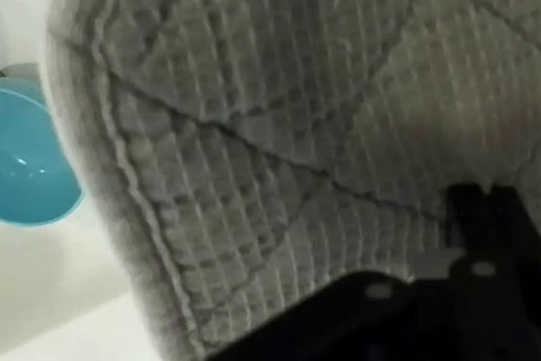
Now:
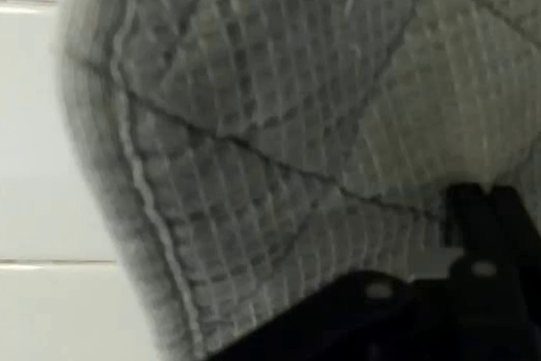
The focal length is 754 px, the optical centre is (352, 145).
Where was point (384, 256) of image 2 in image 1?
moved
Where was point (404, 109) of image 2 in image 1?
moved
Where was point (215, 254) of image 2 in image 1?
moved
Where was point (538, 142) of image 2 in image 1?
moved
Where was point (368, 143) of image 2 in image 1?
moved
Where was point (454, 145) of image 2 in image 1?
moved
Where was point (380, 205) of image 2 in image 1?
moved
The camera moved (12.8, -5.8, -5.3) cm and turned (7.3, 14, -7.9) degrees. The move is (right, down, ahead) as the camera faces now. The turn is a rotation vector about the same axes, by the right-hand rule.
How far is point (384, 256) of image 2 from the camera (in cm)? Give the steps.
Same point in image 1: it moved, so can't triangulate
Depth by eye ≈ 16.8 cm
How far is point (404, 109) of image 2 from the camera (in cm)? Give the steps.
Same point in image 1: it moved, so can't triangulate
Depth by eye ≈ 15.6 cm
